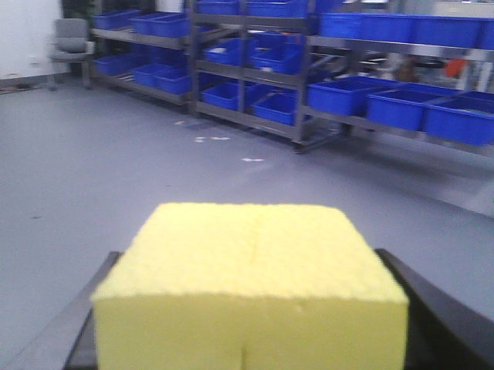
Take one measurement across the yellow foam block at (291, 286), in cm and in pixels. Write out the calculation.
Real size: about 6.3 cm
Edge pixels: (98, 286), (400, 286)
Apparent size = 400 - 98 = 302 px
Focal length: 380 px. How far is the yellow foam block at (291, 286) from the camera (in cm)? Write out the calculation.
Distance = focal length * real size / apparent size = 380 * 6.3 / 302 = 7.9 cm
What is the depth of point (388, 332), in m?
0.077
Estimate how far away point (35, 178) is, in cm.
245.0
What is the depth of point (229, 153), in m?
2.820
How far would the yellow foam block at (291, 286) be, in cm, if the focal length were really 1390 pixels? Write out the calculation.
Distance = focal length * real size / apparent size = 1390 * 6.3 / 302 = 29.0 cm
